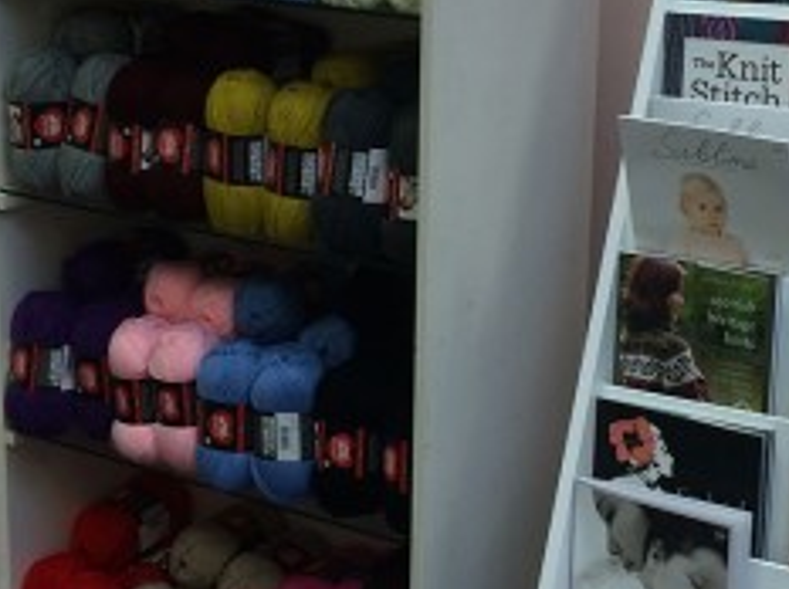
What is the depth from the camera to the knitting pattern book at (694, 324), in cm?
188.8
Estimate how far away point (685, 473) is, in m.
1.889
